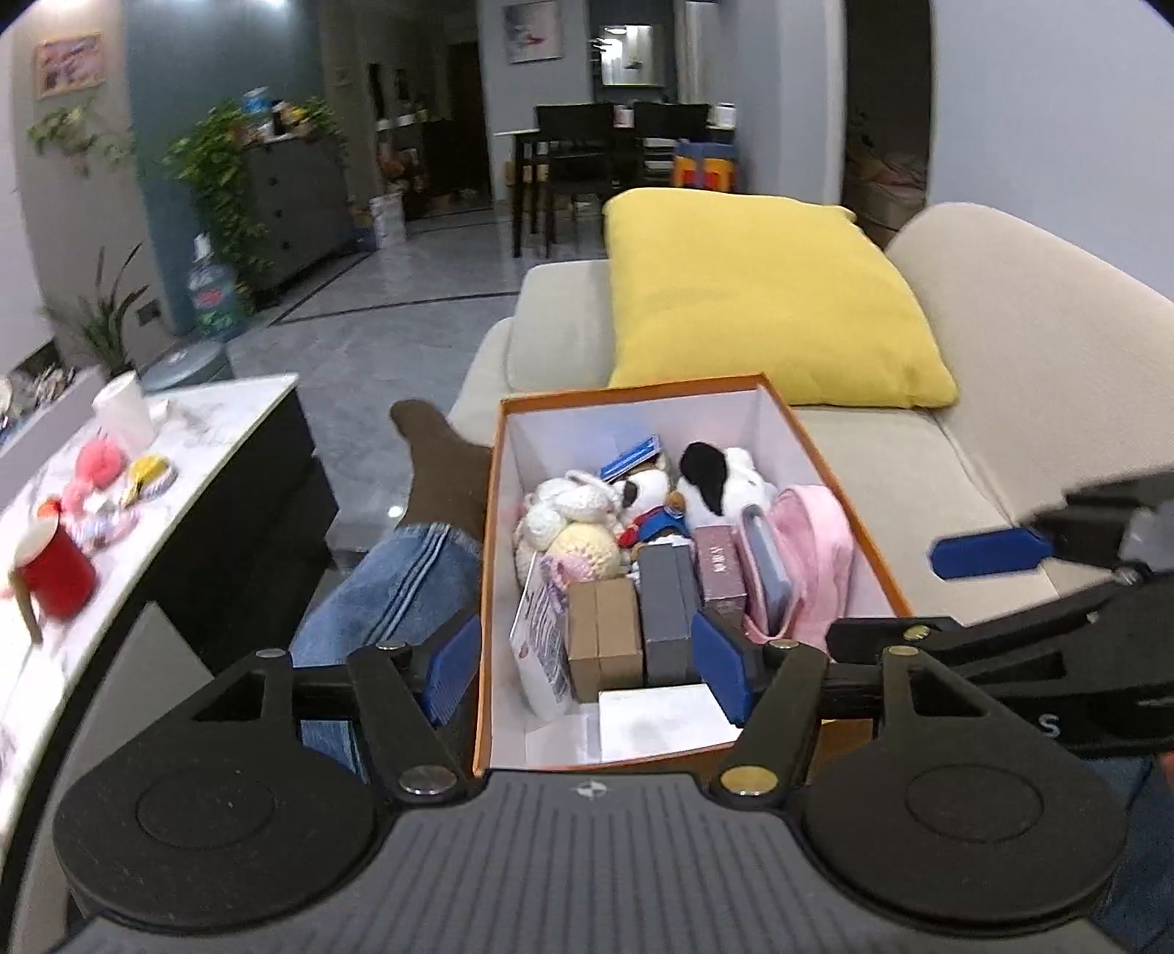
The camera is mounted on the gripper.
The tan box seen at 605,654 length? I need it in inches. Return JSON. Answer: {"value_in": 2.7}
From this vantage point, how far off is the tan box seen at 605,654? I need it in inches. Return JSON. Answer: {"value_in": 12.1}
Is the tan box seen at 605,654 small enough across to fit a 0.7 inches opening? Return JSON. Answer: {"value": false}
